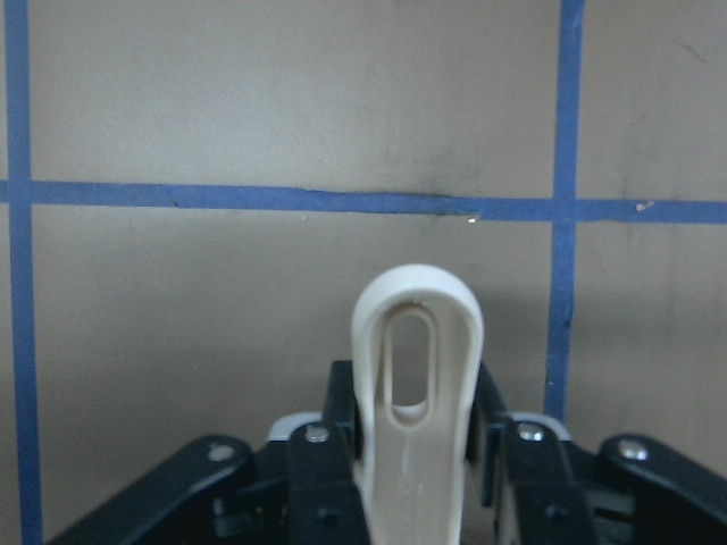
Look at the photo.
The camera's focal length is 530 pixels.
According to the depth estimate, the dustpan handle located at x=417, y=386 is 23.7 cm from the camera.
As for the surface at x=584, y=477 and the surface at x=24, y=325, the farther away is the surface at x=24, y=325.
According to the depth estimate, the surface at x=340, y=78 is 23.1 cm from the camera.
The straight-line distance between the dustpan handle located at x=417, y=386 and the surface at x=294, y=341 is 5.9 cm.
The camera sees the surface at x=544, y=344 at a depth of 23.6 cm.
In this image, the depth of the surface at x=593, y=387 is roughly 23.7 cm.
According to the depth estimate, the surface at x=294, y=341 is 23.7 cm from the camera.
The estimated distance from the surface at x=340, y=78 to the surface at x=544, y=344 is 14.9 cm.
